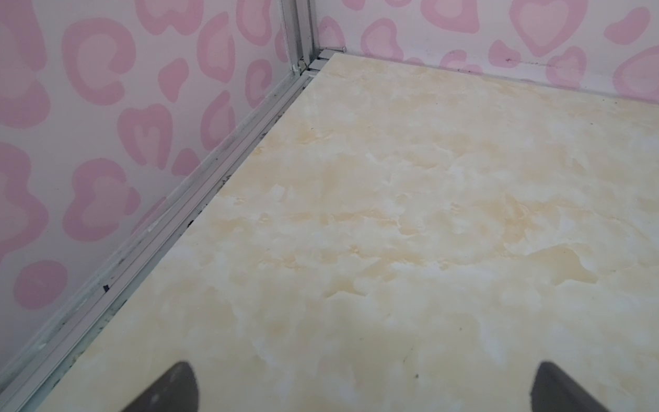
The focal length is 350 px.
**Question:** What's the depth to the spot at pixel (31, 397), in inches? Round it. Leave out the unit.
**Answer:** 9

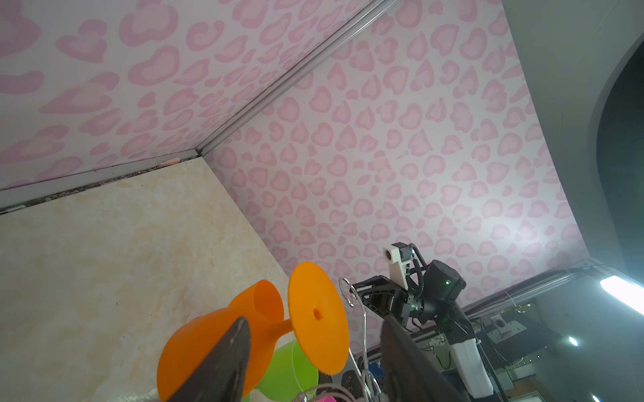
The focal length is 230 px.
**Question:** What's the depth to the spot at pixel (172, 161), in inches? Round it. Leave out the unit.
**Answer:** 24

